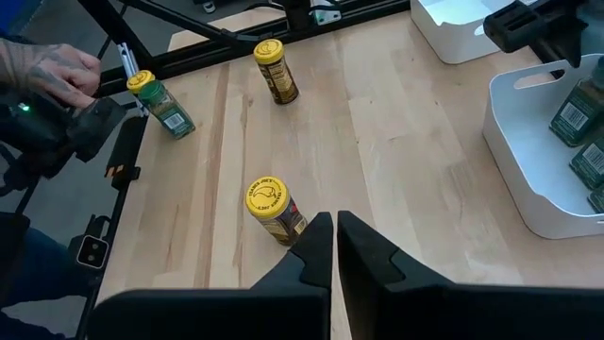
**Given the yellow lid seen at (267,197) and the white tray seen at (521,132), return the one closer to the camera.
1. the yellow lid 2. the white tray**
1.

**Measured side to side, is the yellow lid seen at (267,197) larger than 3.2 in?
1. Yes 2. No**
2.

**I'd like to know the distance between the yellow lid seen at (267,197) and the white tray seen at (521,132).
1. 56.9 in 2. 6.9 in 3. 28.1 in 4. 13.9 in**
4.

